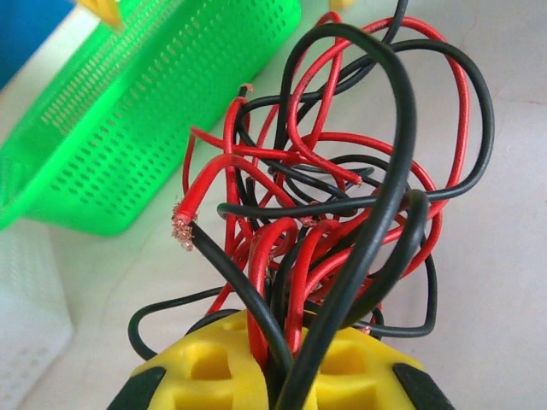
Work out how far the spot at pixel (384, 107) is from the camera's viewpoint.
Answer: 0.215 m
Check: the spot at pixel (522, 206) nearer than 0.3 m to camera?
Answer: yes
